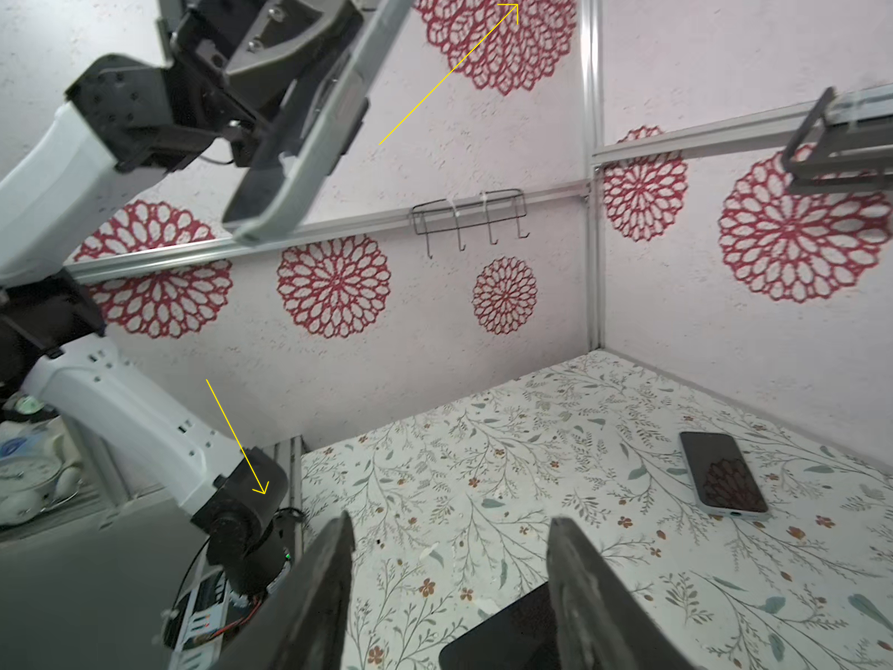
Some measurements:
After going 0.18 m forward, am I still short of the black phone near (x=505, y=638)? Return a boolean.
False
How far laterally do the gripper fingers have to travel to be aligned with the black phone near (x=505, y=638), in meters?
Right by 0.052 m
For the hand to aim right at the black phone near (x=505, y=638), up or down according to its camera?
Down
